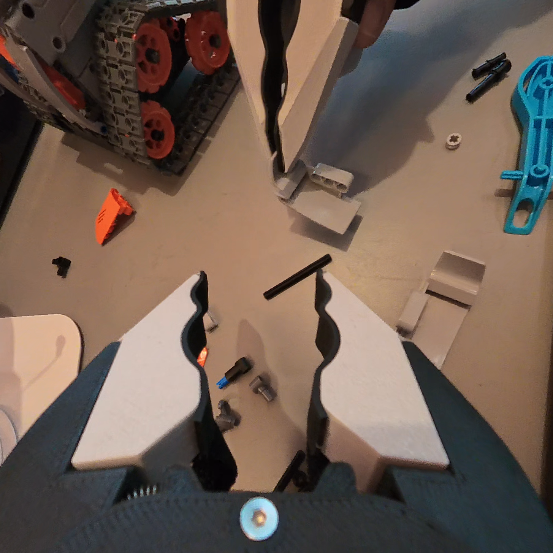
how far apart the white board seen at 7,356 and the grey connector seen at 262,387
8.7 inches
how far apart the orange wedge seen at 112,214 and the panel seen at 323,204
6.3 inches
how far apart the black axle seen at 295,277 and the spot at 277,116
3.3 inches
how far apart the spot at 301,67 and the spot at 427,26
5.4 inches
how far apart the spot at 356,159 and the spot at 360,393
6.6 inches
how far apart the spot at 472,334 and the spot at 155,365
6.0 inches
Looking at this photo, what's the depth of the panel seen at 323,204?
7.1 inches
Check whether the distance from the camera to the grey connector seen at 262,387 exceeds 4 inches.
yes
